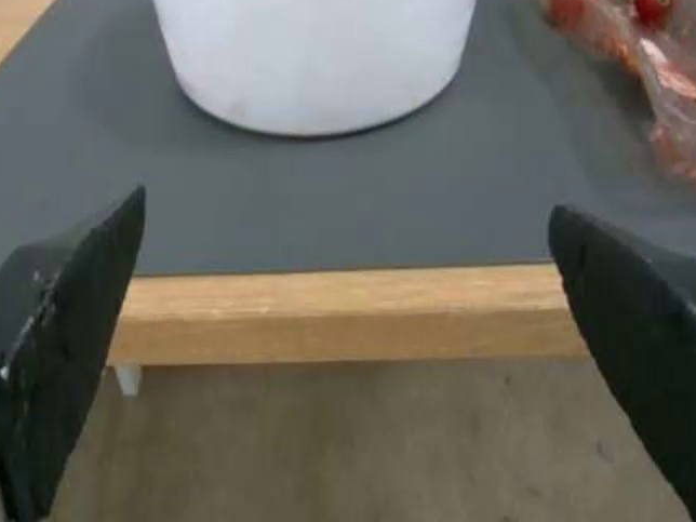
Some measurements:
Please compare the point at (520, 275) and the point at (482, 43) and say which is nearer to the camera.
Depth-wise, of the point at (520, 275) and the point at (482, 43), the nearer is the point at (520, 275).
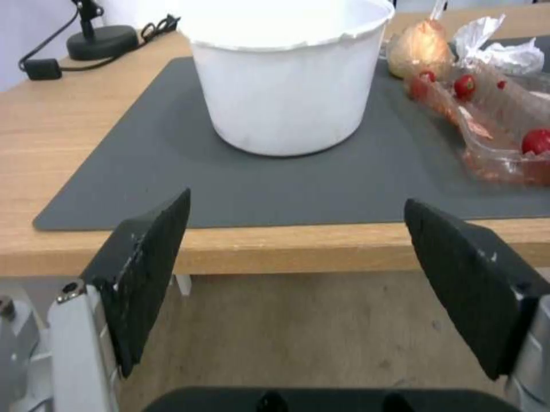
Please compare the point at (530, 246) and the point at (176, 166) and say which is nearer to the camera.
Depth-wise, of the point at (530, 246) and the point at (176, 166), the nearer is the point at (530, 246).
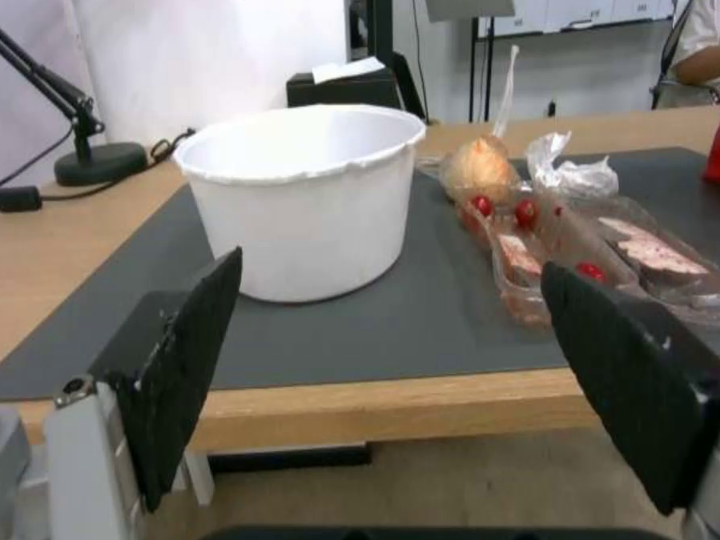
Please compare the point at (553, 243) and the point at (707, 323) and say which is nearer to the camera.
Depth-wise, of the point at (553, 243) and the point at (707, 323), the nearer is the point at (707, 323).
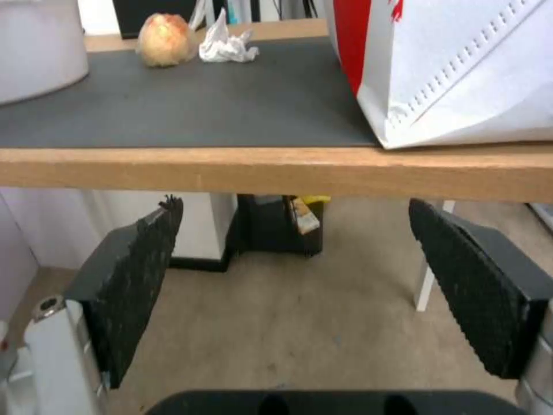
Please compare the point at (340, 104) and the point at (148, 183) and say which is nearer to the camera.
Depth-wise, of the point at (340, 104) and the point at (148, 183), the nearer is the point at (148, 183).
